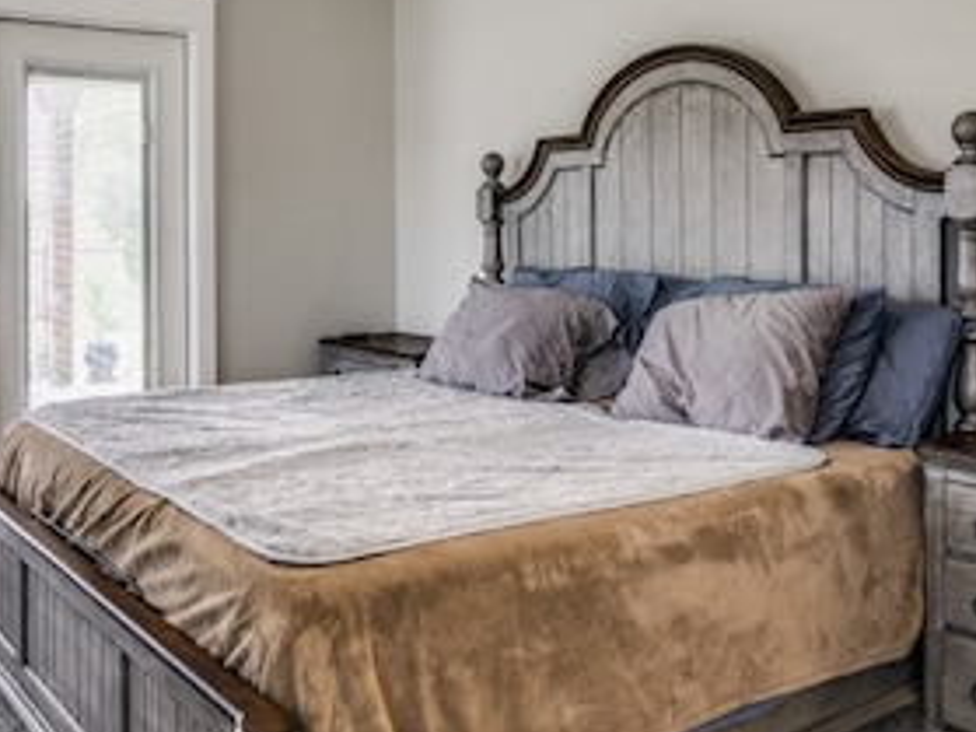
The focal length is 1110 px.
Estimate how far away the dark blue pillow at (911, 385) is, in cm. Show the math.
Edge pixels: (934, 304), (885, 447)
Physical size: about 38.0 cm
Size in pixels = sqrt((934 - 885)^2 + (447 - 304)^2) = 151 px
Distance from the camera = focal length * physical size / size in pixels = 1110 * 38.0 / 151 = 279.3 cm
